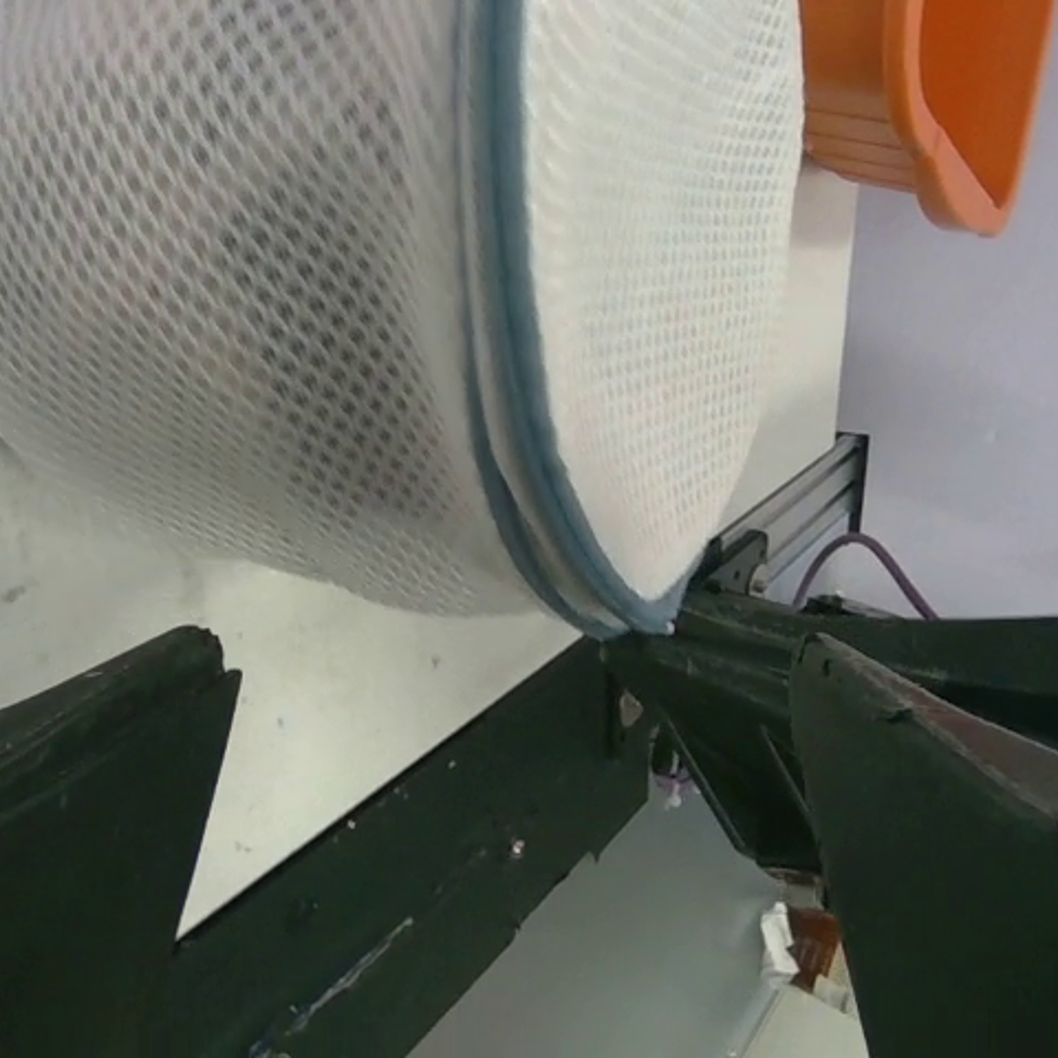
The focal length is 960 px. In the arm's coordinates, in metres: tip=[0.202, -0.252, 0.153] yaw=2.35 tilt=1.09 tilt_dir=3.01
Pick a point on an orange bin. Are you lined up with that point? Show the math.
Orange bin: pixel (902, 111)
Going straight down, the gripper lands at: (14, 507)
Gap right in the image ≈ 0.315 m
Gap up in the image ≈ 0.112 m
Image right, in the arm's axes = (cos(yaw), sin(yaw)) = (cos(2.35), sin(2.35)) = (-0.703, 0.711)
Image up, in the arm's axes = (-sin(yaw), cos(yaw)) = (-0.711, -0.703)
Move = gap right × image right + gap up × image up = 0.315 × (-0.703, 0.711) + 0.112 × (-0.711, -0.703) = (-0.301, 0.145) m
Target = tip + move = (0.202, -0.252) + (-0.301, 0.145) = (-0.099, -0.107) m
Distance to move = √((-0.301)² + 0.145²) = 0.334 m
Lined up (within 0.02 m)? 0.334 ≥ 0.02, so no
